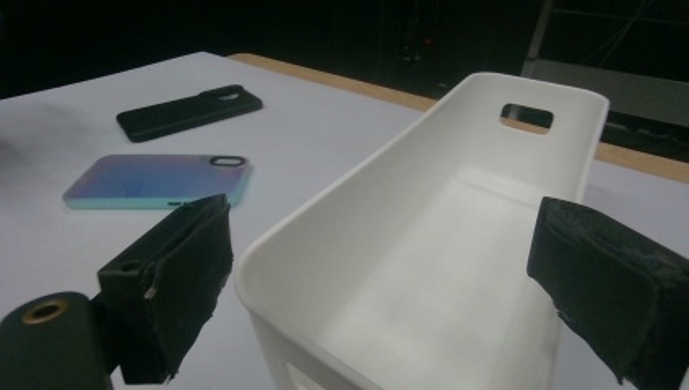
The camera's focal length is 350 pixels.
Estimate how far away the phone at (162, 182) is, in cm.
31.5
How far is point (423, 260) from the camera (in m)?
0.25
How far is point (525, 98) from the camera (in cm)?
28.5
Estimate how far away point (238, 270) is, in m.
0.12
